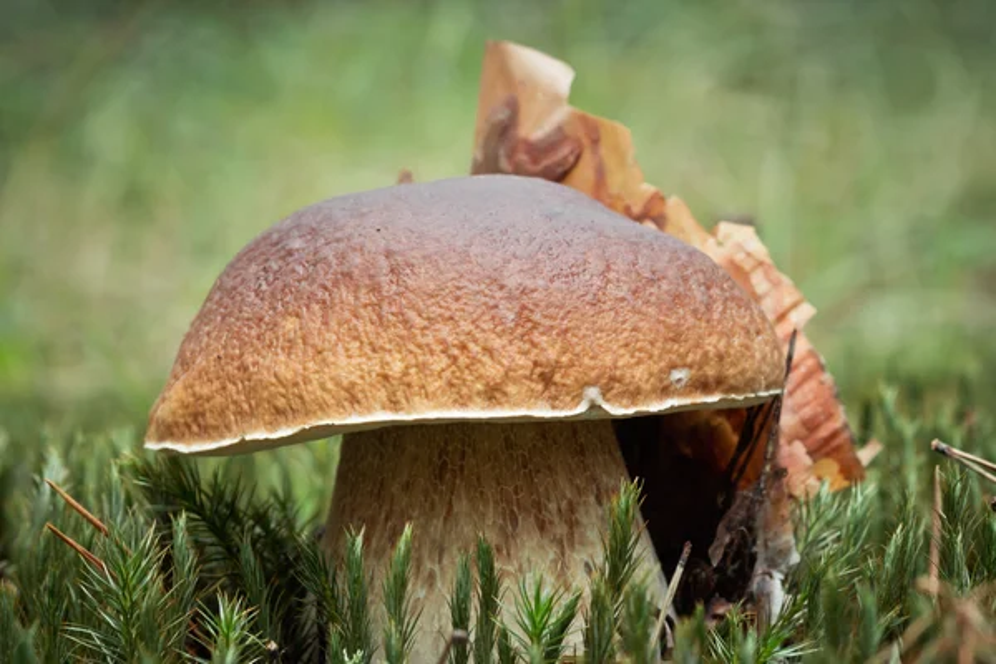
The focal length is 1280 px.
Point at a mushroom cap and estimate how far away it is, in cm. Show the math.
Location: (460, 321)
Edges: (181, 346), (749, 301)
Span in pixels = sqrt((749 - 181)^2 + (346 - 301)^2) = 570 px
Physical span: about 9.1 cm
Depth = focal length * physical span / span in pixels = 1280 * 9.1 / 570 = 20.4 cm
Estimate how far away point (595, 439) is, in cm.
23.4
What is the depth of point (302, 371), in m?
0.200
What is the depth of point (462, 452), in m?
0.225
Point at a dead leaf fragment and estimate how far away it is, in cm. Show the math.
Location: (621, 185)
Edges: (485, 52), (860, 477)
Span in pixels = sqrt((860 - 485)^2 + (477 - 52)^2) = 567 px
Physical span: about 12.0 cm
Depth = focal length * physical span / span in pixels = 1280 * 12.0 / 567 = 27.1 cm
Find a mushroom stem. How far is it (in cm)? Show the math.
Location: (485, 500)
Edges: (329, 513), (644, 530)
Span in pixels = sqrt((644 - 329)^2 + (530 - 513)^2) = 315 px
Physical span: about 5.6 cm
Depth = focal length * physical span / span in pixels = 1280 * 5.6 / 315 = 22.8 cm
